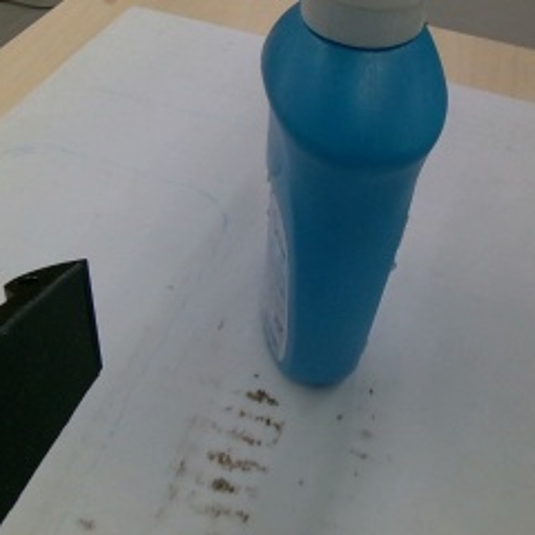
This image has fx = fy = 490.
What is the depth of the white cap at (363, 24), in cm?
12.0
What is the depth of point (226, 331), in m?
0.265
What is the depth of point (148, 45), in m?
0.420
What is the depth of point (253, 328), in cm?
26.7
